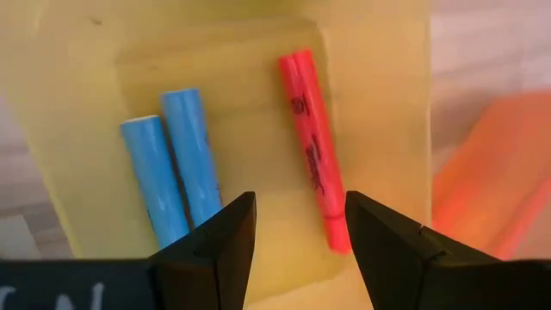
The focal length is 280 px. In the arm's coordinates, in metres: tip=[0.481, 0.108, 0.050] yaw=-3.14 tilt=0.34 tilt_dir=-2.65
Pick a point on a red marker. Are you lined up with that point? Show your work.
Red marker: at (314, 159)
Spot straight below the gripper: (269, 175)
Gap right in the picture ≈ 0.021 m
Gap up in the picture ≈ 0.010 m
Picture right, in the arm's axes = (cos(yaw), sin(yaw)) = (cos(-3.14), sin(-3.14)) = (-1.000, -0.002)
Picture up, in the arm's axes = (-sin(yaw), cos(yaw)) = (0.002, -1.000)
Move = gap right * picture right + gap up * picture up = 0.021 * (-1.000, -0.002) + 0.010 * (0.002, -1.000) = (-0.021, -0.010) m
Target = tip + move = (0.481, 0.108) + (-0.021, -0.010) = (0.460, 0.098) m
Distance to move = sqrt((-0.021)^2 + (-0.010)^2) = 0.023 m
Lined up (within 0.02 m)? 0.023 >= 0.02, so no
